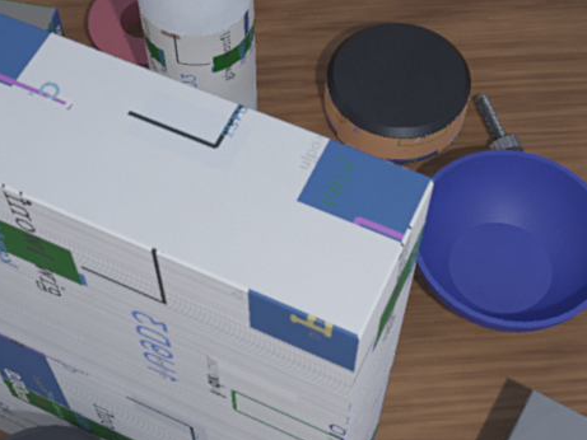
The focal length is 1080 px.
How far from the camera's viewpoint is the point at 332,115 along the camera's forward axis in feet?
2.081

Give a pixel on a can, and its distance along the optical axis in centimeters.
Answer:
(396,92), 62.4 centimeters

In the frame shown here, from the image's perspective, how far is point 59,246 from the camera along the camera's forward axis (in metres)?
0.303

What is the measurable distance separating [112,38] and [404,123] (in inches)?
7.51

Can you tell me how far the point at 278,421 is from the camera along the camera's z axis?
1.131 feet

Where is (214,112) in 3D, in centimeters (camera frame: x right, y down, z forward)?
(-2.2, -3.0, 29.8)

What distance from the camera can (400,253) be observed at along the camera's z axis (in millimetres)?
279

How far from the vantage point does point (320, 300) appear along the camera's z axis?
0.885 ft

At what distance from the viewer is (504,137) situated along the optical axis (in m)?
0.628

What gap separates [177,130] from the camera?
0.969ft

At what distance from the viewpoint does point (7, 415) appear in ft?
1.704

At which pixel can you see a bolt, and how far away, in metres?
(497, 127), 0.639 metres

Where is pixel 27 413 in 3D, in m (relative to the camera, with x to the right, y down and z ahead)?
(-0.124, 0.090, 0.497)
